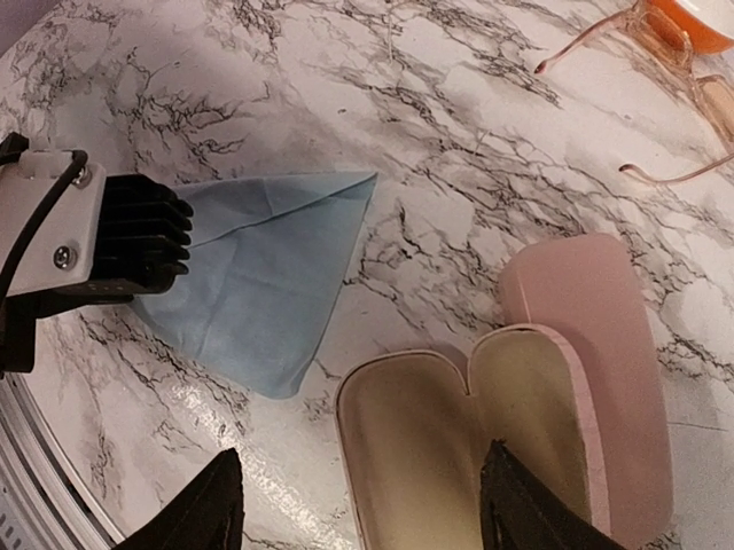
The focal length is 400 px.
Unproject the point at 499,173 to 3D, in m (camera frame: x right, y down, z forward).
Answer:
(0.081, -0.057, 0.213)

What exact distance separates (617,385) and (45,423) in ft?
1.074

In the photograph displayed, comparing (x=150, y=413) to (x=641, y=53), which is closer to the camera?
(x=150, y=413)

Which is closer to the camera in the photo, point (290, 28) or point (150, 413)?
point (150, 413)

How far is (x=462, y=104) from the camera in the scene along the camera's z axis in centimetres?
22.7

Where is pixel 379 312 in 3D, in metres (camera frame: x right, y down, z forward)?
(0.011, 0.020, 0.196)

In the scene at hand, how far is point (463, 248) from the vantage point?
0.664 ft

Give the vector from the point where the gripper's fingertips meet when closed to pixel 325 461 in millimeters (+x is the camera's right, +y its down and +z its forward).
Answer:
(-17, 41, 85)

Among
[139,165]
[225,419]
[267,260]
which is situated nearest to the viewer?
[225,419]

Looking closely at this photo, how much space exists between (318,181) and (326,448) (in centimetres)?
14.2

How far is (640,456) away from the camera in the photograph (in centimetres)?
13.7

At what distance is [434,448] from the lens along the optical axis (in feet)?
0.537

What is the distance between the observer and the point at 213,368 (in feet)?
0.634

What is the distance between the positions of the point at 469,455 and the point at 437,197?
133mm

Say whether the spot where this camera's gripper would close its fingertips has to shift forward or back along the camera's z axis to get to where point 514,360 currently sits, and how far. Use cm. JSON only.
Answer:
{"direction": "forward", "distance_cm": 4.9}

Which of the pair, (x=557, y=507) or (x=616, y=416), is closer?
(x=557, y=507)

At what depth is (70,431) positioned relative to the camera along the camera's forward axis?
0.187 meters

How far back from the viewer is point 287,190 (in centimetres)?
21.7

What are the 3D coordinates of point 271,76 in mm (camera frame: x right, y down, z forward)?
(-59, -133, 242)

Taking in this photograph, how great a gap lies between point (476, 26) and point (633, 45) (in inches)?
5.76

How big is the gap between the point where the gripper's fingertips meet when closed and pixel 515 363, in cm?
7.8

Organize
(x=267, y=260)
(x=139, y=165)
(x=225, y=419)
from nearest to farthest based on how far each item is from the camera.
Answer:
(x=225, y=419) → (x=267, y=260) → (x=139, y=165)

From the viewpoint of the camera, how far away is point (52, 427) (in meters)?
0.187

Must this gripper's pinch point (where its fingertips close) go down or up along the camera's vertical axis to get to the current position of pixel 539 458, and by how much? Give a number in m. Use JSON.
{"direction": "down", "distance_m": 0.019}

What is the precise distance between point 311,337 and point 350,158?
0.102 metres

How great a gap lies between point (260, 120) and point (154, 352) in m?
0.153

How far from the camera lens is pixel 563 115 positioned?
0.729ft
